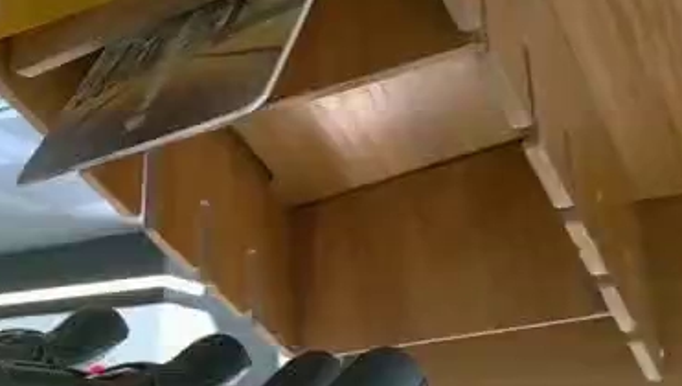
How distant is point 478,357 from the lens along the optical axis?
25.4cm

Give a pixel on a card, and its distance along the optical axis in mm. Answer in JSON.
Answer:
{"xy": [182, 70], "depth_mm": 131}

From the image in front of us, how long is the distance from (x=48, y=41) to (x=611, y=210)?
0.14 metres

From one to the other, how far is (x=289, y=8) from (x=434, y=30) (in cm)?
3.1

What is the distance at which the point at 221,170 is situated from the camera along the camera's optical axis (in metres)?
0.24

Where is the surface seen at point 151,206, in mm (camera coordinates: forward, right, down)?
(206, -50, 4)

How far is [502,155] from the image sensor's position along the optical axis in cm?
23.3

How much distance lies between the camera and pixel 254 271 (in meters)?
0.24

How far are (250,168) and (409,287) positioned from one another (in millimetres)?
60

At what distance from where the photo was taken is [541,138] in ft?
0.52

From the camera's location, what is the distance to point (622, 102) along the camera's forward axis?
209 millimetres

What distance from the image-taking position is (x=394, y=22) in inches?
5.86

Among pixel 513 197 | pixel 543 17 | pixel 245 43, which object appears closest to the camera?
pixel 245 43

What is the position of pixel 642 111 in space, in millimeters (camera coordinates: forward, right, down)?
(211, 73, -21)

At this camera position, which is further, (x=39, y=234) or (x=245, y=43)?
(x=39, y=234)

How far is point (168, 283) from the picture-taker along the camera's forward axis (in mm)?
3118

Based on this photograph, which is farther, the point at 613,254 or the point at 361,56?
the point at 613,254

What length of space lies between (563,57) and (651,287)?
81 millimetres
